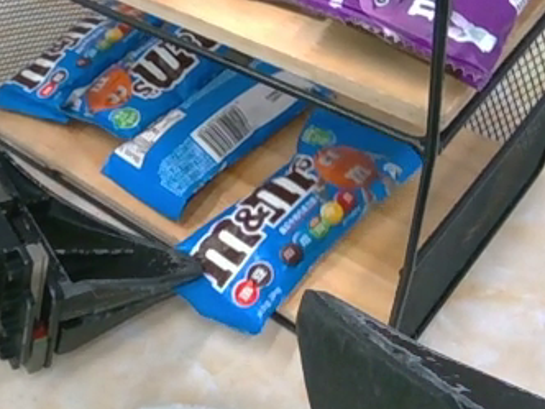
Is point [462, 345] more remote from the camera than the shelf near [453, 94]? Answer: Yes.
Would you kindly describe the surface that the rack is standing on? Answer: The rack stands on a pale, cream-coloured surface with a marbled look.
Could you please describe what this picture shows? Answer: Black gripper fingers are beside a blue M&M's packet on the lower wooden shelf of a black metal rack, with more blue packets next to it and purple packaging on the shelf above.
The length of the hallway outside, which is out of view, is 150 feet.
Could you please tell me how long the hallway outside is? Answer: 150 feet
Work out how far point [440, 316] is from the camera's viewpoint. Roughly is fine. Answer: 37 cm.
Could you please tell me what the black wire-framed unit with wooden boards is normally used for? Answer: Storing or displaying items
Between the shelf near [453, 94] and point [164, 276], what's the distance? Roughly is fine. Answer: 17 cm.
